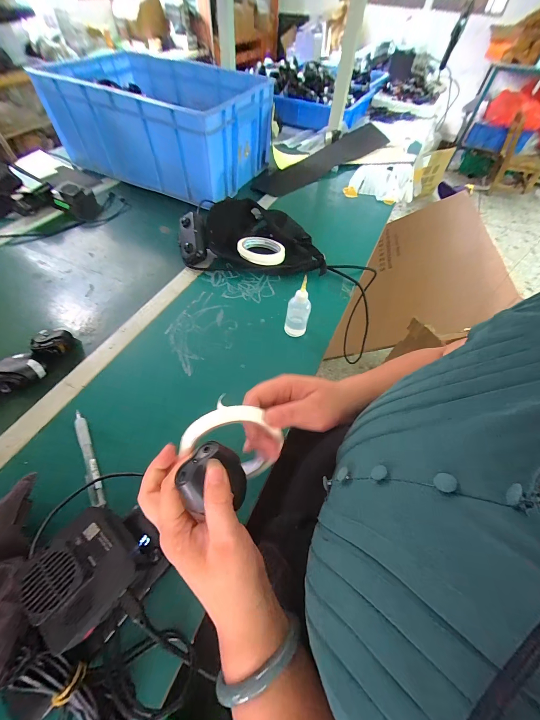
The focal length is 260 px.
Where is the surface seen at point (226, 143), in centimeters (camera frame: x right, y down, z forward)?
(-10.5, -52.5, 63.9)

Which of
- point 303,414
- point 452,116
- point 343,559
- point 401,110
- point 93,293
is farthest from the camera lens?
point 452,116

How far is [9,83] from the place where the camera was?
1.31 meters

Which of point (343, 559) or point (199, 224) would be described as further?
point (199, 224)

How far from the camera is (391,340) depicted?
1.37 meters

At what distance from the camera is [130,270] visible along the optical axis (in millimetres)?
559

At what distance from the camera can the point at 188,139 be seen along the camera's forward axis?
57.8 cm

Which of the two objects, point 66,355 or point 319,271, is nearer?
point 66,355

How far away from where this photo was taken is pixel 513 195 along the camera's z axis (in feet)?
6.57

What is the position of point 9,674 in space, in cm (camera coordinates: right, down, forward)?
(-18.7, 22.6, 19.0)

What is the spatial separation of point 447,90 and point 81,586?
215.1 cm

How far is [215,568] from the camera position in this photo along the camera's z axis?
7.54 inches

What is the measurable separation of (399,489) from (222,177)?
30.51 inches

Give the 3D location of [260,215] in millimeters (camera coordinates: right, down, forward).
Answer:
(-21, -319, 581)

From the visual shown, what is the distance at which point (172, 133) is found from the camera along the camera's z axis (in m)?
0.58

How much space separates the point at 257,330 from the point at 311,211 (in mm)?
493

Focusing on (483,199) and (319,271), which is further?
(483,199)

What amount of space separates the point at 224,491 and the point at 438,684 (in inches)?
5.69

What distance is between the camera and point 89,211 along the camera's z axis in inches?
25.49

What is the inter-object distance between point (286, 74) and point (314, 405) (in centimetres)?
129.3

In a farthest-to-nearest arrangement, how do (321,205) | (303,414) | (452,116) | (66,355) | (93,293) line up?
(452,116) > (321,205) > (93,293) > (66,355) > (303,414)

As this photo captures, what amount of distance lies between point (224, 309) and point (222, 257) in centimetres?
13.1

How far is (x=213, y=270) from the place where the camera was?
54.7 cm
